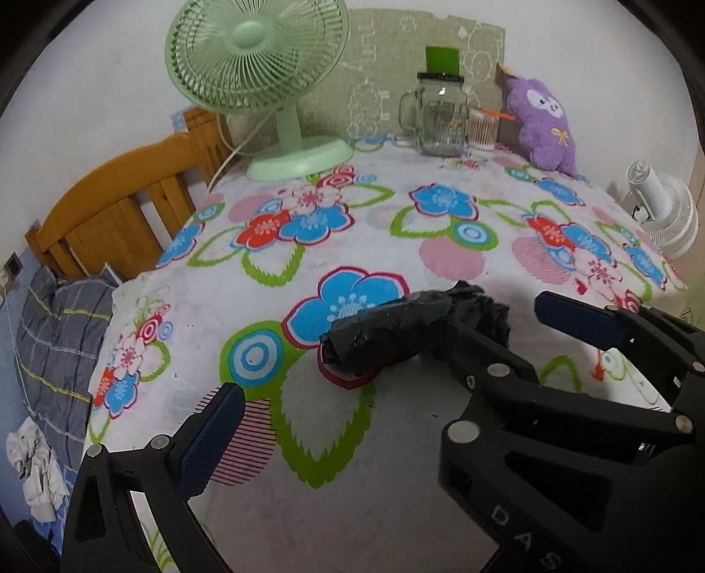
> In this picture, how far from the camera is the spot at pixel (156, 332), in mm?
176 millimetres
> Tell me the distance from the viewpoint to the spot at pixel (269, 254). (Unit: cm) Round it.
22 centimetres
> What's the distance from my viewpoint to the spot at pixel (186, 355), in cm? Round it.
16 centimetres
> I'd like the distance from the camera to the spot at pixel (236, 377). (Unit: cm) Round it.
15 centimetres
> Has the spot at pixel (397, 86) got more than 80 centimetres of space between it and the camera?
No
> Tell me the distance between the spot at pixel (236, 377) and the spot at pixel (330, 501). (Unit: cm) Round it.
9 centimetres
